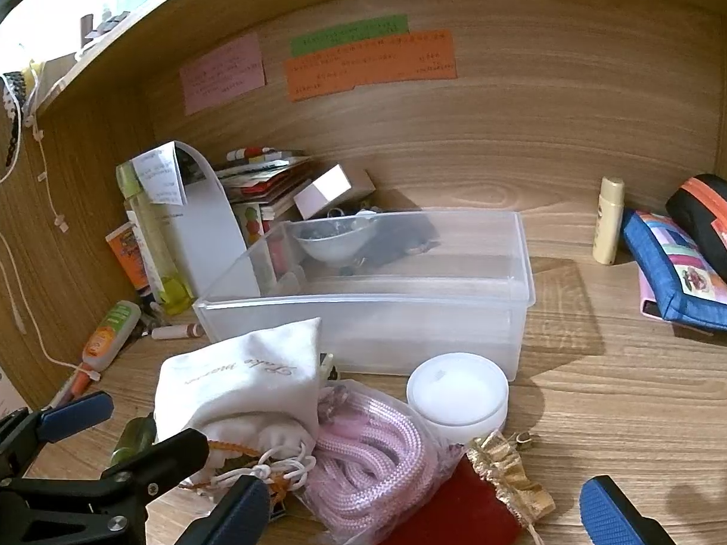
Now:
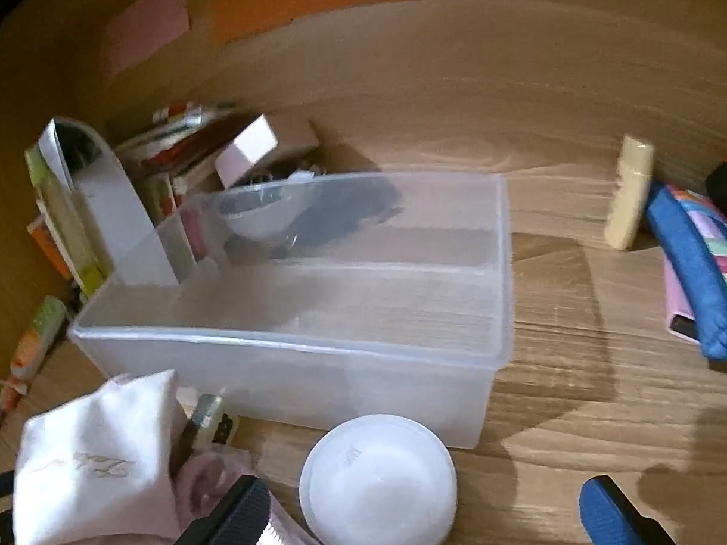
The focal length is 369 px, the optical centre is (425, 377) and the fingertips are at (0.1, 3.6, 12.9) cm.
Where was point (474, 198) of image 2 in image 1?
[496, 232]
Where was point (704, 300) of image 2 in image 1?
[660, 282]
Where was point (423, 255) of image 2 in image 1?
[461, 271]
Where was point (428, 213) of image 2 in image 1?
[461, 244]
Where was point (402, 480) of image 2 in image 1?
[473, 385]
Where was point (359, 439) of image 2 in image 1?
[441, 366]
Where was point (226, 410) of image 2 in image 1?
[334, 363]
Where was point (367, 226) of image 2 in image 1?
[415, 254]
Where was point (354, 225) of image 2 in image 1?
[405, 253]
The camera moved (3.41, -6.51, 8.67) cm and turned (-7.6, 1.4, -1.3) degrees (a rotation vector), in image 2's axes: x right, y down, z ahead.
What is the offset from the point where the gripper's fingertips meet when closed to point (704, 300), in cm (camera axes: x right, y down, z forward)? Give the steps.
Match in image 1: (660, 282)
Lens distortion: too large to triangulate
Depth by eye ≈ 16.5 cm
Right of the camera ≈ 16.2 cm
Down from the camera ≈ -4.5 cm
From the fingertips = (right, down, depth) − fingertips = (16.2, -4.5, 16.5) − (0.1, 3.6, 12.9) = (16.1, -8.1, 3.6) cm
Would closing now pinch that exact spot? no
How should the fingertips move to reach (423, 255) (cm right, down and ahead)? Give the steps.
Match in image 1: (461, 271)
Lens distortion: small
With the camera's turn undone = (461, 271) rotated by (7.6, -1.4, 1.3) degrees = (457, 217)
Shift in y = 217 − 255 = -38 px
Pixels from centre = 217 − 377 = -160 px
Depth = (focal length × move down − pixels from centre × move ahead) / shift = (369 × (-6.51) − (-160) × 8.67) / (-38) = (-2402.19 − (-1387.2)) / (-38) = -1014.99 / (-38) = 26.7 cm
Right of the camera ≈ -0.1 cm
Down from the camera ≈ -9.2 cm
From the fingertips = (right, down, depth) − fingertips = (-0.1, -9.2, 26.7) − (0.1, 3.6, 12.9) = (-0.2, -12.8, 13.8) cm
Would closing now pinch that exact spot? no
